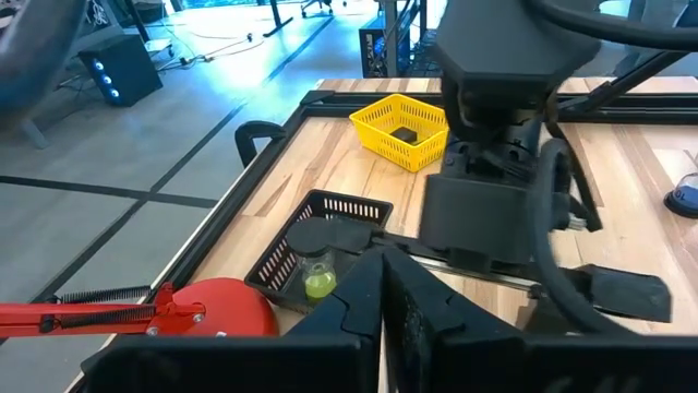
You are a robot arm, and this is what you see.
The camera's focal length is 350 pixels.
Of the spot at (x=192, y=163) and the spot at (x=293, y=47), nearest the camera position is the spot at (x=192, y=163).
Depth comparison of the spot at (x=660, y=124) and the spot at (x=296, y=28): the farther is the spot at (x=296, y=28).
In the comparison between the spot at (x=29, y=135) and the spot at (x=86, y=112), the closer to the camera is the spot at (x=29, y=135).
